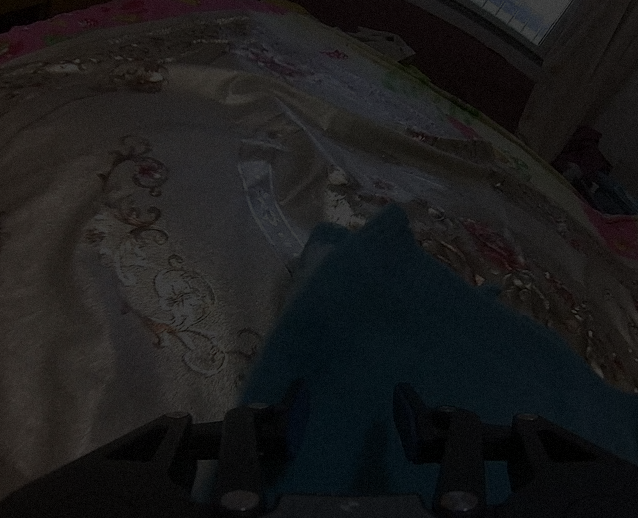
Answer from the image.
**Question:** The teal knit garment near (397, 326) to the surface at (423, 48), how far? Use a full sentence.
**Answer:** The real-world distance between the teal knit garment near (397, 326) and the surface at (423, 48) is approximately 73.1 inches.

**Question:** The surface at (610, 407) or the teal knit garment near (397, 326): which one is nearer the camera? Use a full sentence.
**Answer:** Of the surface at (610, 407) and the teal knit garment near (397, 326), the camera is closer to the teal knit garment near (397, 326).

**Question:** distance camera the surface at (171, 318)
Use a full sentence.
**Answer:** From the viewpoint of this photo, the surface at (171, 318) is 7.3 inches away.

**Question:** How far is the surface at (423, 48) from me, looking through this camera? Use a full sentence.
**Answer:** The distance from the camera to the surface at (423, 48) is 63.8 inches.

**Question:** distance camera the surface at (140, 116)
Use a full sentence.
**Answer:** From where the picture was taken, the surface at (140, 116) is about 11.1 inches away.

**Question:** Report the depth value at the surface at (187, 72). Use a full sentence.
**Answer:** The distance between the lens and the surface at (187, 72) is 14.7 inches.

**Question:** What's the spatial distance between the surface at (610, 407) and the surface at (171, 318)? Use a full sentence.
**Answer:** distance from the surface at (610, 407) to the surface at (171, 318) is roughly 14.5 inches

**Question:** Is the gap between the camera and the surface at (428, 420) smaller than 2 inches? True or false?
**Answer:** False

